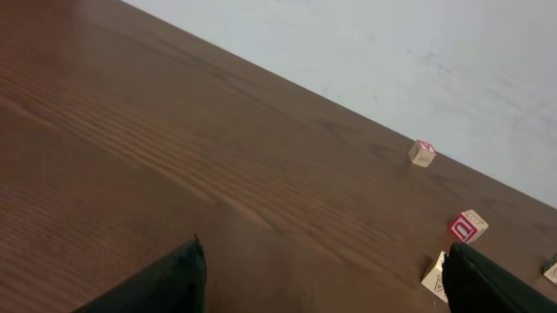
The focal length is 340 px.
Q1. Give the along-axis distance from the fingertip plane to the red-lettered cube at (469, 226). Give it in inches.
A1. Roughly 10.0 in

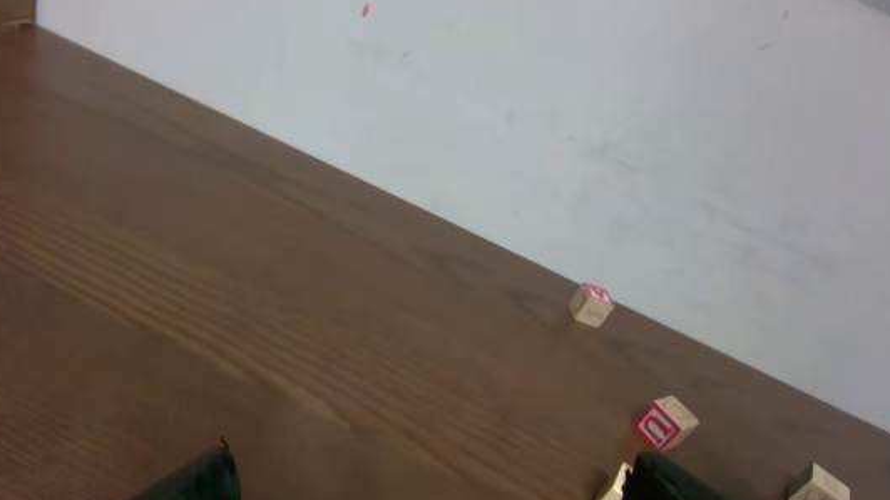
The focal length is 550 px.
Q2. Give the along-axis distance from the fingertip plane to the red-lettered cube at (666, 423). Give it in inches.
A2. Roughly 10.0 in

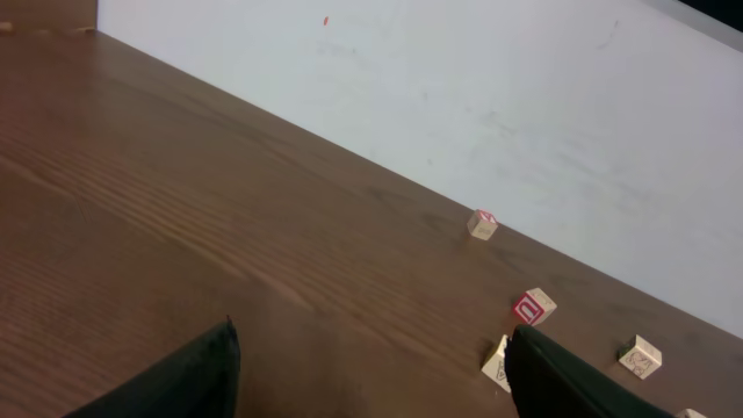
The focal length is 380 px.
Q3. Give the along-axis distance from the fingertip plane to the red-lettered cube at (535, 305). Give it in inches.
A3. Roughly 10.0 in

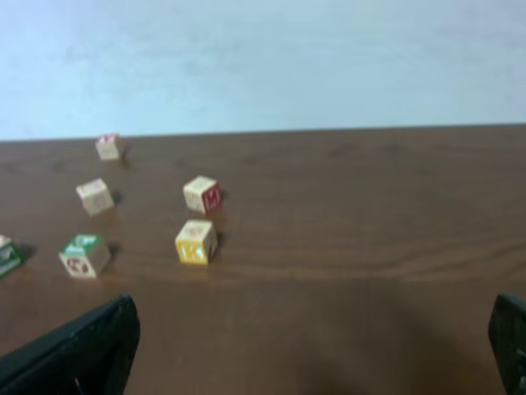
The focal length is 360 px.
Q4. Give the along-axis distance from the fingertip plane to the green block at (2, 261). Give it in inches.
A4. Roughly 8.8 in

